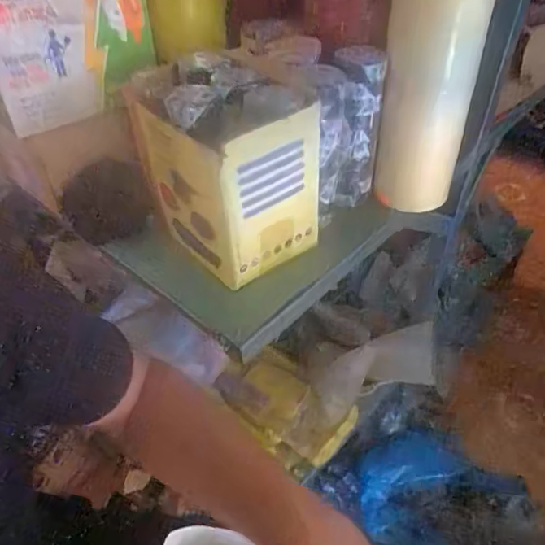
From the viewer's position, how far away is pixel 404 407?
1.200 meters

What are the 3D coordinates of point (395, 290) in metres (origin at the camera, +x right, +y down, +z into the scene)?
(0.282, 0.042, 1.131)

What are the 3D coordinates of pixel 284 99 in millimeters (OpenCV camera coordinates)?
(11, -164, 476)

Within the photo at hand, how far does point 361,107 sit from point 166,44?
0.820 feet

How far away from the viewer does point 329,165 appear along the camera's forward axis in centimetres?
55.5

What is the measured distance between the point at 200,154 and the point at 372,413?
30.40 inches

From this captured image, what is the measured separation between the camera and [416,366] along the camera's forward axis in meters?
0.903

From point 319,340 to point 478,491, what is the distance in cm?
44.9

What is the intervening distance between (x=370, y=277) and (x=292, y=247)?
1.875 feet

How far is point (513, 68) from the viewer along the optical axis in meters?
0.738

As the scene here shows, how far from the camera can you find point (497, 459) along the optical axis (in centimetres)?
123.6

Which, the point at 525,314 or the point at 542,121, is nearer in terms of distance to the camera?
the point at 525,314

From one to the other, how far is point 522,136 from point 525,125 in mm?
83

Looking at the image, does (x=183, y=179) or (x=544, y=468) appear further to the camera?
(x=544, y=468)

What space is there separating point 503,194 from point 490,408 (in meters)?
0.876

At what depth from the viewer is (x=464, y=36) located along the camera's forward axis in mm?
572

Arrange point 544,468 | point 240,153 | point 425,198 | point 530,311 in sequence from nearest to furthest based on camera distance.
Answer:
point 240,153 → point 425,198 → point 544,468 → point 530,311

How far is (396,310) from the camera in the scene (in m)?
1.164

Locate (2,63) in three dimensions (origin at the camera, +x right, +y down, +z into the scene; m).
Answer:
(-0.277, -0.215, 0.516)

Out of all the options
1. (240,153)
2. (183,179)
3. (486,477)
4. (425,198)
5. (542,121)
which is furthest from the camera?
(542,121)

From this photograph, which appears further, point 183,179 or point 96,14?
point 96,14

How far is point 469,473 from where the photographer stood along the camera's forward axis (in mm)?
1014

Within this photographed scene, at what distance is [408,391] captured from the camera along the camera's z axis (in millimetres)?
1203
